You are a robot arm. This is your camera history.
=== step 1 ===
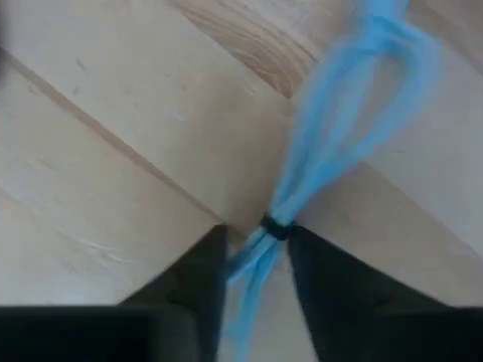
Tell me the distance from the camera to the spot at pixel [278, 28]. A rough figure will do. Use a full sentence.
The z-distance from the camera to the spot at pixel [278, 28] is 9 centimetres.
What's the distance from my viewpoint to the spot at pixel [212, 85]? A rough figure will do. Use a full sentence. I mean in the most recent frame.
Along the camera's viewing axis, the spot at pixel [212, 85] is 9 centimetres out.
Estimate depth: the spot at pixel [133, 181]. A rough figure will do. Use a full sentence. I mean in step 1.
Looking through the camera, the spot at pixel [133, 181] is about 10 centimetres away.
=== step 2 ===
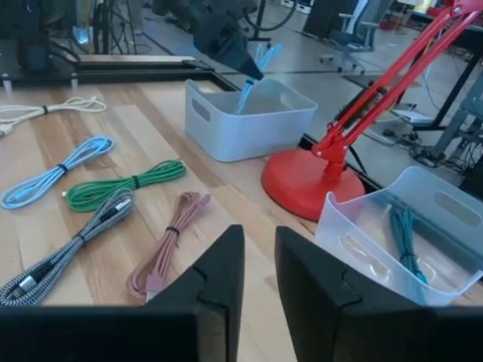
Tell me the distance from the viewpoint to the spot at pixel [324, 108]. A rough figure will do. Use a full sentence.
The distance from the camera to the spot at pixel [324, 108] is 353 centimetres.
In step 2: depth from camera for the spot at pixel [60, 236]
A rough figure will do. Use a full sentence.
The camera sees the spot at pixel [60, 236] at a depth of 32 centimetres.
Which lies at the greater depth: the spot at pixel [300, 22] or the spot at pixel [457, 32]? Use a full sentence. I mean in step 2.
Of the spot at pixel [300, 22] and the spot at pixel [457, 32], the one sitting further away is the spot at pixel [300, 22].
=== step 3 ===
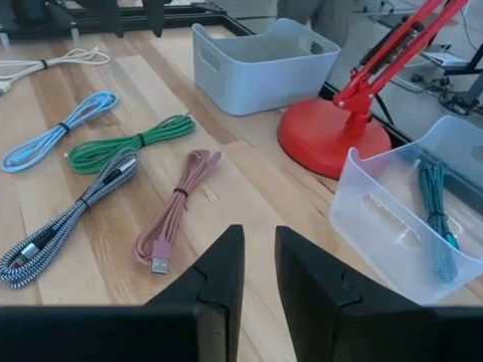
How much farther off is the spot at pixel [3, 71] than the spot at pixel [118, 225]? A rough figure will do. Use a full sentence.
The range offset of the spot at pixel [3, 71] beyond the spot at pixel [118, 225] is 16 centimetres.
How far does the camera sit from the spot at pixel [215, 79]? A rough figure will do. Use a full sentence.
From the lens, the spot at pixel [215, 79] is about 45 centimetres away.
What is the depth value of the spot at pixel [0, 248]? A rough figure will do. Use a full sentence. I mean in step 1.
From where the picture was taken, the spot at pixel [0, 248] is about 10 centimetres away.
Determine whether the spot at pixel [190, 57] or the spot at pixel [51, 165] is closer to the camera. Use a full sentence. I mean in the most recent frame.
Out of the spot at pixel [190, 57] and the spot at pixel [51, 165], closest to the camera is the spot at pixel [51, 165].
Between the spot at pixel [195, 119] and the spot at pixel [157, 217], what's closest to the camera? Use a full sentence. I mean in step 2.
Of the spot at pixel [195, 119] and the spot at pixel [157, 217], the shallower in depth is the spot at pixel [157, 217].
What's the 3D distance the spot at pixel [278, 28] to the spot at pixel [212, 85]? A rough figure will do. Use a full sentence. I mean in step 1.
Measured point to point, the spot at pixel [278, 28] and the spot at pixel [212, 85] are 2 centimetres apart.
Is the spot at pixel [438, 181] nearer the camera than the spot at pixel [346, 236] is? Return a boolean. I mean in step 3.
false
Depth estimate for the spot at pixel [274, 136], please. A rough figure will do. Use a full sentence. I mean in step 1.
The spot at pixel [274, 136] lies at roughly 9 centimetres from the camera.
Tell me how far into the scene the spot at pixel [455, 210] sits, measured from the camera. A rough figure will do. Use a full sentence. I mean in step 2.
The spot at pixel [455, 210] is at a depth of 41 centimetres.
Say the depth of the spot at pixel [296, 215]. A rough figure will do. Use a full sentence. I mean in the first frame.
From where the picture was taken, the spot at pixel [296, 215] is about 10 centimetres away.
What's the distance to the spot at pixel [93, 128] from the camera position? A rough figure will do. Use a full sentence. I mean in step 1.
The spot at pixel [93, 128] has a depth from the camera of 9 centimetres.
